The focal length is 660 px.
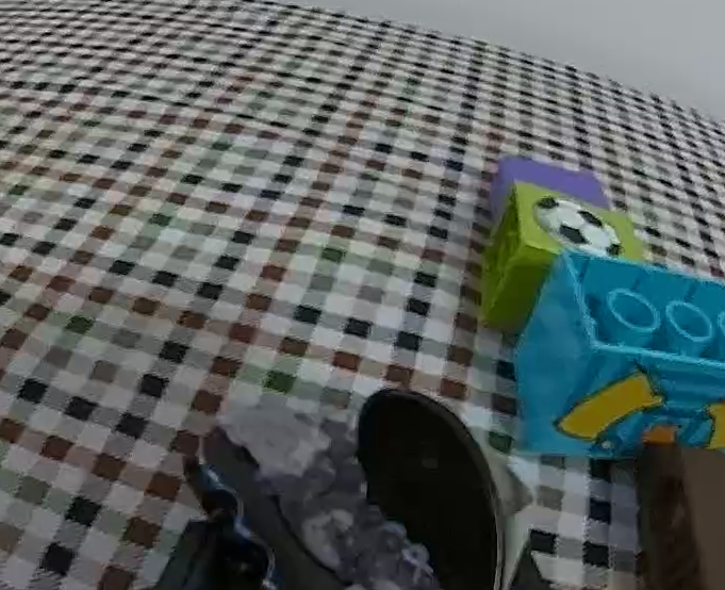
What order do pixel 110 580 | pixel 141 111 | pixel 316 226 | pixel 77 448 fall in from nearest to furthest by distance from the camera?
pixel 110 580 < pixel 77 448 < pixel 316 226 < pixel 141 111

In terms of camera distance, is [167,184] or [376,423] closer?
[376,423]

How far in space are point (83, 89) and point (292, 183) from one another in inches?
4.28

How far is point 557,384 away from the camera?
136 mm

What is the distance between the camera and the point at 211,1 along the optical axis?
1.112ft

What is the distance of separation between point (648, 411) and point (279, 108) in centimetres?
18.2

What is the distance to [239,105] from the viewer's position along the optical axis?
0.823 ft

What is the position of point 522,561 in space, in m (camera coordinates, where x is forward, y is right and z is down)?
(0.099, 0.026, 0.043)

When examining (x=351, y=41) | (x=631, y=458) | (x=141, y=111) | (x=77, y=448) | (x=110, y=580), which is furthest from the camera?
(x=351, y=41)

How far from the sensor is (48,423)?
0.445 ft

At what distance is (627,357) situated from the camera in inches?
4.81

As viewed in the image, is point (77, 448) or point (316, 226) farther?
point (316, 226)

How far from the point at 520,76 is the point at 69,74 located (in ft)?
0.710

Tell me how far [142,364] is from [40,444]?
1.26 inches

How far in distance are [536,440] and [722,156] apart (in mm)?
248

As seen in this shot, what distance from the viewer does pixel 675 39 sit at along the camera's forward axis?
326mm

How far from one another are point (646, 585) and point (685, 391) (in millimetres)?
44

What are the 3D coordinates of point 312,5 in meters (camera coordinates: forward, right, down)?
(0.350, -0.028, -0.165)

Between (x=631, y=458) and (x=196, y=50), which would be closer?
(x=631, y=458)

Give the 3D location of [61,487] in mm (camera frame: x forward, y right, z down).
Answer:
(125, -64, 40)

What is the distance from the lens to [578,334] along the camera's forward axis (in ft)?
0.418

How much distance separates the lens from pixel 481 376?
0.166 m

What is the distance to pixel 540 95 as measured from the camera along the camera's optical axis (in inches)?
12.04
